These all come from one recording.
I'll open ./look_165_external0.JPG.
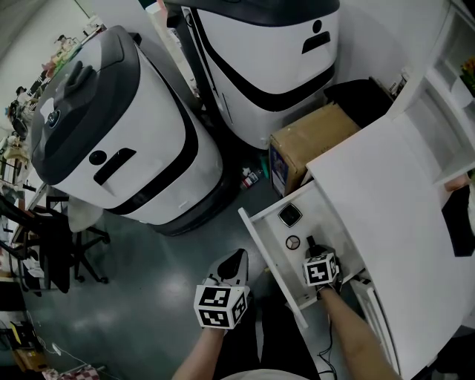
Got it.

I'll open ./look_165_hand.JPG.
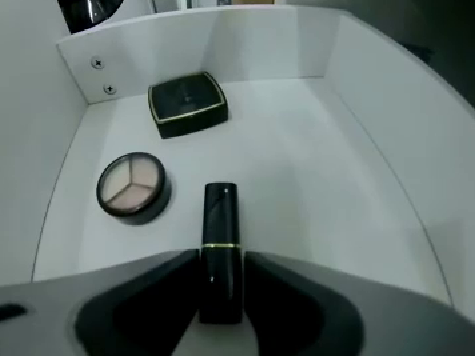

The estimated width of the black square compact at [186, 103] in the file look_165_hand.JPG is 2.5 inches.
